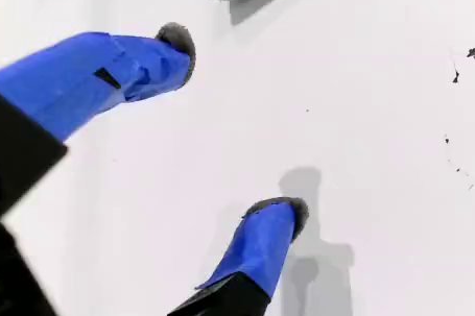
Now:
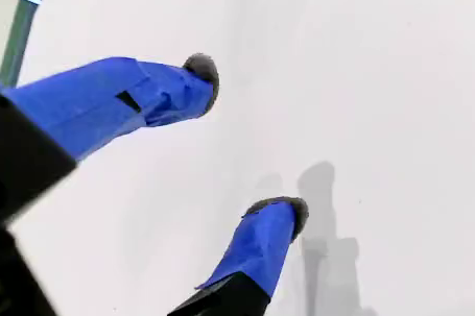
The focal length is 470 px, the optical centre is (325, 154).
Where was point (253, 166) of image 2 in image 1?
[101, 298]
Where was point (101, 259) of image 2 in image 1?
out of view
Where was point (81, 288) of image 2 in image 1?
out of view
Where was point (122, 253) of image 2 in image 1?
out of view
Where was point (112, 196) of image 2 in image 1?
out of view
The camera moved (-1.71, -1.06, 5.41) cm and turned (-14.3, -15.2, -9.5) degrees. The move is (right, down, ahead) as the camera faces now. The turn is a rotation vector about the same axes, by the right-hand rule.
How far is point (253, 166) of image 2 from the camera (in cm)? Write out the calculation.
Same point in image 1: (101, 298)
Lens distortion: small
Without the rotation = (101, 298) rotated by (14.3, 15.2, 9.5) degrees = (236, 145)
Parallax in y = 145 - 166 = -21 px
Pixels from centre = 145 - 154 = -9 px
Depth = (focal length * move down - pixels from centre * move ahead) / parallax = (470 * (-1.06) - (-9) * 5.41) / (-21) = (-498.2 - (-48.69)) / (-21) = -449.51 / (-21) = 21.4 cm
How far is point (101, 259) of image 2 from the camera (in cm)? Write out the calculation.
Same point in image 1: out of view, so can't triangulate
Depth by eye: about 31.2 cm
